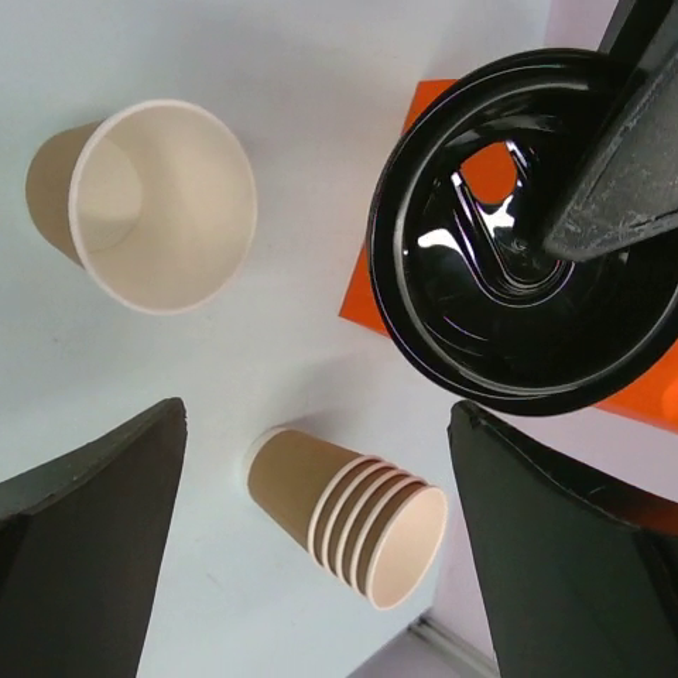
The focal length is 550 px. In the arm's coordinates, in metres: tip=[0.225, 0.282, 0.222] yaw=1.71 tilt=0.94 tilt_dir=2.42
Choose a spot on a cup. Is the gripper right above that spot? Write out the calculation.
Cup: at (141, 194)
Going straight down, the gripper lands at: (37, 288)
Offset right in the image ≈ 0.059 m
Offset up in the image ≈ 0.044 m
Image right, in the arm's axes = (cos(yaw), sin(yaw)) = (cos(1.71), sin(1.71)) = (-0.139, 0.990)
Image up, in the arm's axes = (-sin(yaw), cos(yaw)) = (-0.990, -0.139)
Move = offset right × image right + offset up × image up = 0.059 × (-0.139, 0.990) + 0.044 × (-0.990, -0.139) = (-0.052, 0.052) m
Goal = tip + move = (0.225, 0.282) + (-0.052, 0.052) = (0.173, 0.334) m
Length of the move = √((-0.052)² + 0.052²) = 0.074 m
Lined up (within 0.02 m)? 0.074 ≥ 0.02, so no
